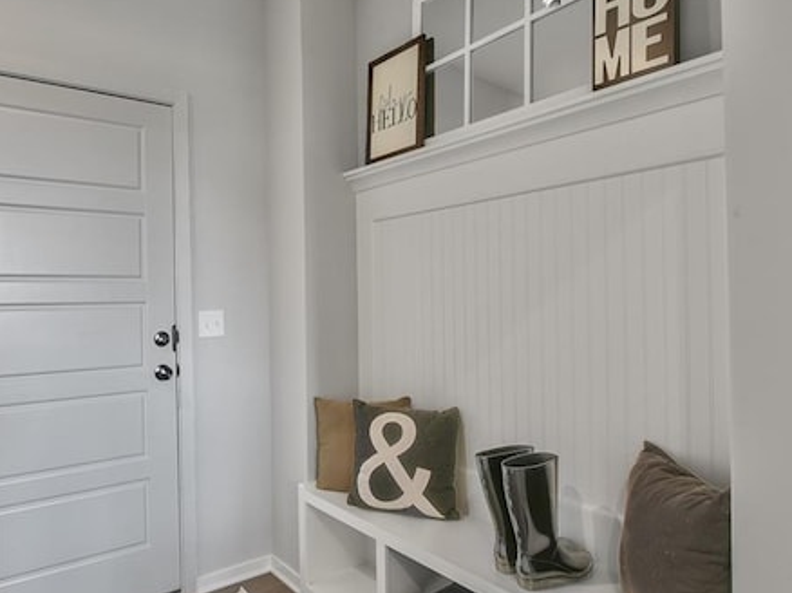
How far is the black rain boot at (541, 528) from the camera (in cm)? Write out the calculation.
Endpoints: (530, 451), (559, 585)
Real size ≈ 35.2 cm
Apparent size = √((559 − 530)² + (585 − 451)²) = 137 px
Focal length ≈ 550 px
Distance from the camera = focal length × real size / apparent size = 550 × 35.2 / 137 = 141.3 cm
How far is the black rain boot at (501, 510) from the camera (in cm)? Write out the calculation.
Endpoints: (519, 444), (500, 571)
Real size ≈ 34.3 cm
Apparent size = √((519 − 500)² + (571 − 444)²) = 128 px
Distance from the camera = focal length × real size / apparent size = 550 × 34.3 / 128 = 147.4 cm
